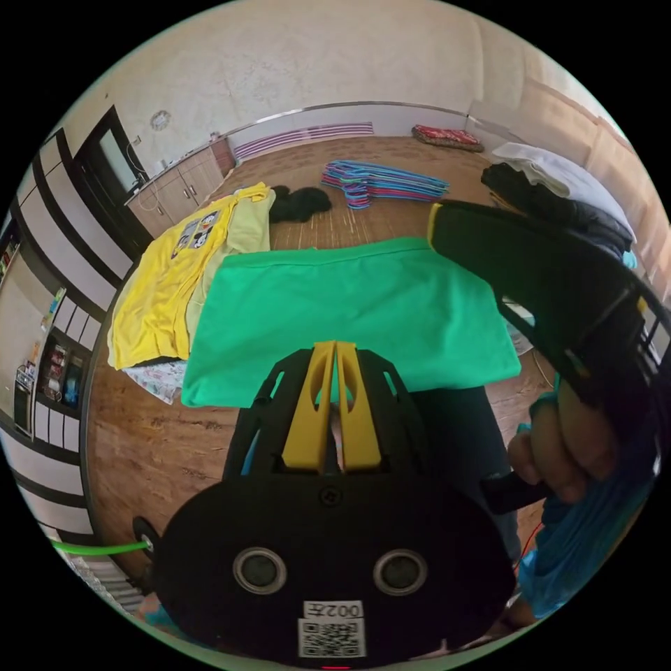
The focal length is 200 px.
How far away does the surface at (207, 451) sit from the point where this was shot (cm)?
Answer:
79.7
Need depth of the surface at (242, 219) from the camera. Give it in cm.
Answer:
46.7
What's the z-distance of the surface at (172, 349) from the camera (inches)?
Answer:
14.5
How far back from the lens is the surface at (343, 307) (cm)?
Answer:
33.7
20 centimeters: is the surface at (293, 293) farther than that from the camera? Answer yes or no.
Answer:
Yes
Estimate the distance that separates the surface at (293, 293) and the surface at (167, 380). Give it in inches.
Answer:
22.3
